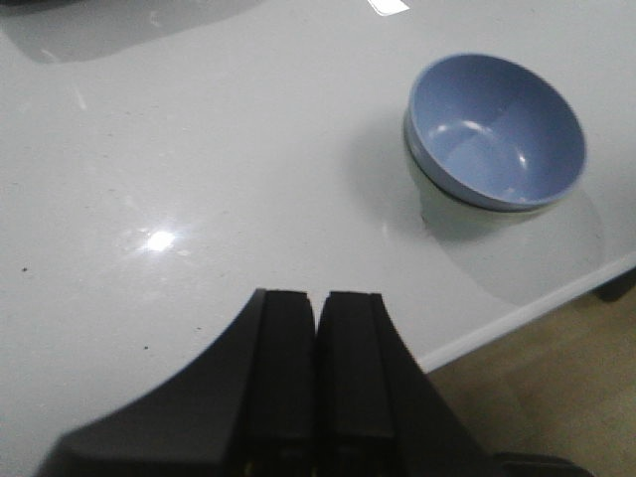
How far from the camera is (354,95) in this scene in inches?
18.04

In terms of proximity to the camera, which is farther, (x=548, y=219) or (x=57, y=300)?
(x=548, y=219)

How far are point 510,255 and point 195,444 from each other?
13.97 inches

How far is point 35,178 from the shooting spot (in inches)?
16.19

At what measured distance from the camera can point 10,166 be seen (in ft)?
1.368

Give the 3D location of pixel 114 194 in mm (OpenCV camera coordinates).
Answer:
(-168, -18, 404)

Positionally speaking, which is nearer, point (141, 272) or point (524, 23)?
point (141, 272)

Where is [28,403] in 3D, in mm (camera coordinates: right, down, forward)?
(-191, 123, 323)

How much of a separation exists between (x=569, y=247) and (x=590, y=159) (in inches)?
3.70

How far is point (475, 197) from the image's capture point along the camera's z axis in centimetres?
32.3

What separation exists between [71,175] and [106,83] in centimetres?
10.5

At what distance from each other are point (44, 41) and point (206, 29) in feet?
0.530

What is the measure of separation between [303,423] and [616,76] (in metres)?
0.520

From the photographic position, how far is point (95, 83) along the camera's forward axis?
0.464 meters

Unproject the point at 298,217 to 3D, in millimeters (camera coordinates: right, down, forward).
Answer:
(-16, 1, 394)

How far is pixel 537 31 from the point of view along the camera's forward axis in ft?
1.651

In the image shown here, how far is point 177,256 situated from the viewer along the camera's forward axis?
0.376 meters

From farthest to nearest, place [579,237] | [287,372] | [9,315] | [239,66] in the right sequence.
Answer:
[239,66]
[579,237]
[9,315]
[287,372]

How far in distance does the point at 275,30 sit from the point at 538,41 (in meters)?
0.266

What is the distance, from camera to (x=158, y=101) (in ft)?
1.487

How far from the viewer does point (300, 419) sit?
0.243 ft

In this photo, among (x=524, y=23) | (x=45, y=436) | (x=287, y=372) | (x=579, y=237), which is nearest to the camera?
(x=287, y=372)

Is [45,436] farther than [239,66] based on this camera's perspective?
No
